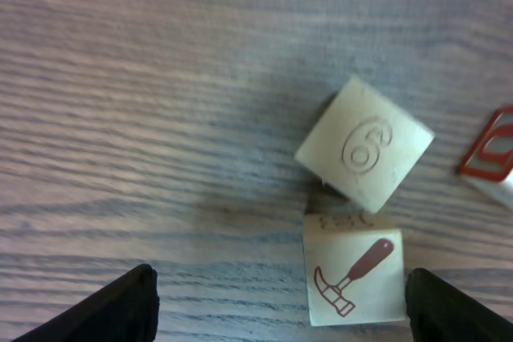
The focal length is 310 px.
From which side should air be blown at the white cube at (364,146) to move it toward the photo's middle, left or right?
right

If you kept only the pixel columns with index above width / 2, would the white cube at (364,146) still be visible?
yes

